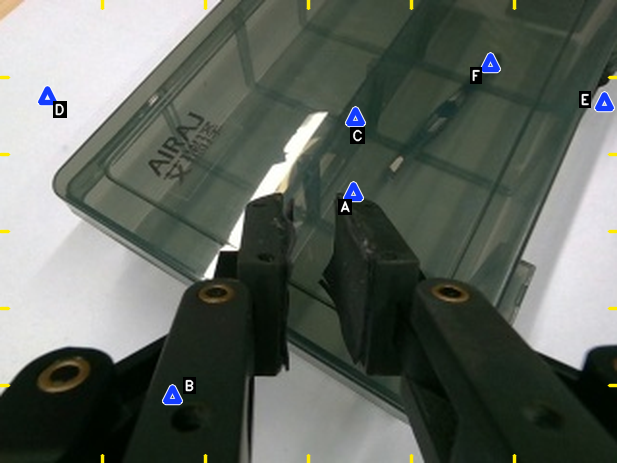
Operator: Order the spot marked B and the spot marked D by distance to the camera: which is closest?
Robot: The spot marked B
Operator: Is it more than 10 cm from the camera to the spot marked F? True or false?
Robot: True
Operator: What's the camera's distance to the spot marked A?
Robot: 17.3 cm
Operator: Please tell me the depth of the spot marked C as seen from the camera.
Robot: 18.7 cm
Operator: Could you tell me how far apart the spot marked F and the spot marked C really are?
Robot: 7.1 cm
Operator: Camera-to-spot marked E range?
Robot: 18.9 cm
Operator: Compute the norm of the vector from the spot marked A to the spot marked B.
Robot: 13.2 cm
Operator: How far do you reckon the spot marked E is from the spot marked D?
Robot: 26.7 cm
